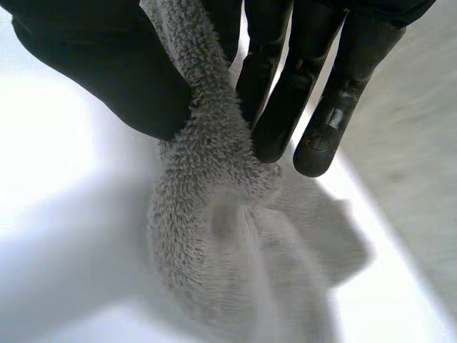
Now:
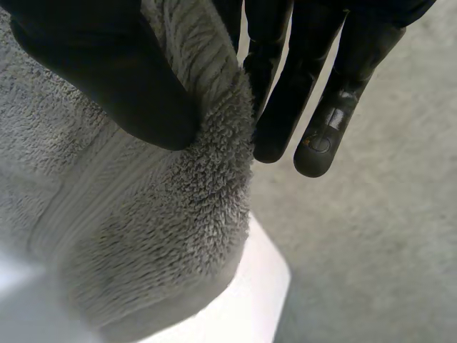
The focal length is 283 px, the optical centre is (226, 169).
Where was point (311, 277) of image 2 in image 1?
out of view
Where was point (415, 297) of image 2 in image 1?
out of view
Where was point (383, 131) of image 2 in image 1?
out of view
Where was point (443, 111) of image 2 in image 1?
out of view
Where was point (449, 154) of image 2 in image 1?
out of view
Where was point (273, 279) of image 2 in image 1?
out of view
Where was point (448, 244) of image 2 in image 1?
out of view
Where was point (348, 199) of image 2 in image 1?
out of view
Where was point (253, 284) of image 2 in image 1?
out of view
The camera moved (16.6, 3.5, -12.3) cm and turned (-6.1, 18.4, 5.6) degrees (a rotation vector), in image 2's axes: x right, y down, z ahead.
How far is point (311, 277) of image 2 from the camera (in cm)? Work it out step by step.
In image 1: out of view, so can't triangulate
Depth ≈ 79.0 cm
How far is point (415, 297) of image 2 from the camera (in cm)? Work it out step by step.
In image 1: out of view, so can't triangulate
Depth ≈ 69.7 cm
